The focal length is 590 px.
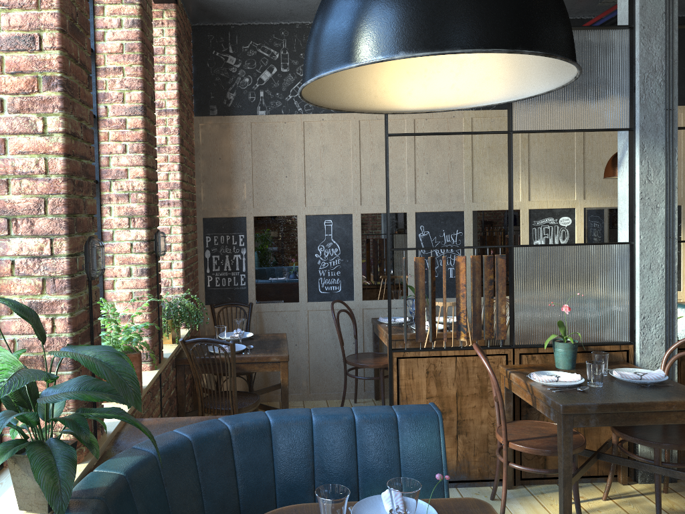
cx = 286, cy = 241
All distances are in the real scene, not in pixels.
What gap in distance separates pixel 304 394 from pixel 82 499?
144 inches

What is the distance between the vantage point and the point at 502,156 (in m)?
5.19

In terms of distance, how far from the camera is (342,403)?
4827 mm

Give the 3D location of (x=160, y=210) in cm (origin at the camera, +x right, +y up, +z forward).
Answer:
(-93, 23, 435)

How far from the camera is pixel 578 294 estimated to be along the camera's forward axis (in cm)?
335

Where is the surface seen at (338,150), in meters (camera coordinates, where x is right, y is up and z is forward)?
(0.45, 0.79, 5.16)

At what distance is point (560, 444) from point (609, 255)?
1.30 metres

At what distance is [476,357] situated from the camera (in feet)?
11.4

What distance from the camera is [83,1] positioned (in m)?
2.12

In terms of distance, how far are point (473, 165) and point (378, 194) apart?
0.88 m

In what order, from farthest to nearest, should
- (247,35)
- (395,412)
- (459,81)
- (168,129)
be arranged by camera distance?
(247,35)
(168,129)
(395,412)
(459,81)

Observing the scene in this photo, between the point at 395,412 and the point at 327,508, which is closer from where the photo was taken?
the point at 327,508

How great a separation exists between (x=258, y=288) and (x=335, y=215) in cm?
93

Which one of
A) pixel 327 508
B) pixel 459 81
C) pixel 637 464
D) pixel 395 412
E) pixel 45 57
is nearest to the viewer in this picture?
pixel 459 81

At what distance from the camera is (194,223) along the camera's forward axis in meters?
5.02

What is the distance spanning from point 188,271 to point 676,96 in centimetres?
339

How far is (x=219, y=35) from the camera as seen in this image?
5114mm

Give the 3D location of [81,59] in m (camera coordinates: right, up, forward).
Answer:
(-0.73, 0.64, 2.09)

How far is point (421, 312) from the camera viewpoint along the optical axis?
3.46m

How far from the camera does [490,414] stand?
11.4 feet

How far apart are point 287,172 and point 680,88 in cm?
357

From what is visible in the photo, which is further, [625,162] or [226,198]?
[226,198]

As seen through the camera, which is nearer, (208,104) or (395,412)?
(395,412)
